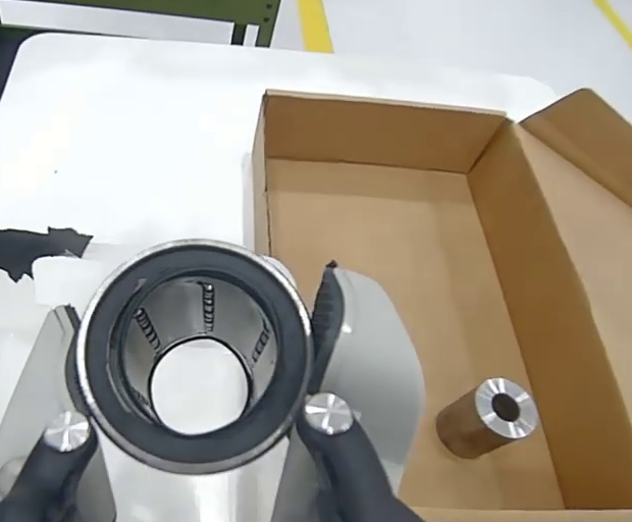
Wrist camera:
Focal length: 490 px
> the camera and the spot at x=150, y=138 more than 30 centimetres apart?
Yes
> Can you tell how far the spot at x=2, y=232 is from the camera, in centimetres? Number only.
23.5
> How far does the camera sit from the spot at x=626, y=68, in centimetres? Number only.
214.2
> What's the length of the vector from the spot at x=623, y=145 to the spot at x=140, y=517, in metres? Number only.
0.508
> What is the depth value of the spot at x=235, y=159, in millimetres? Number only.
449
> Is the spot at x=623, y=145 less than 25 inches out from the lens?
Yes
